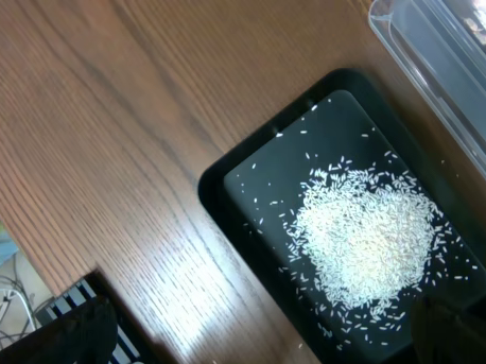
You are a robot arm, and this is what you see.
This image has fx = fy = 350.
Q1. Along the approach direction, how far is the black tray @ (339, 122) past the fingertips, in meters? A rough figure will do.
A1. 0.27 meters

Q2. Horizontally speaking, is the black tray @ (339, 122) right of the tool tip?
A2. yes

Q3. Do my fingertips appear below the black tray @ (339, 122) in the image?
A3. yes

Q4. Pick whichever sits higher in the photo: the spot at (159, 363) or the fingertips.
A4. the fingertips

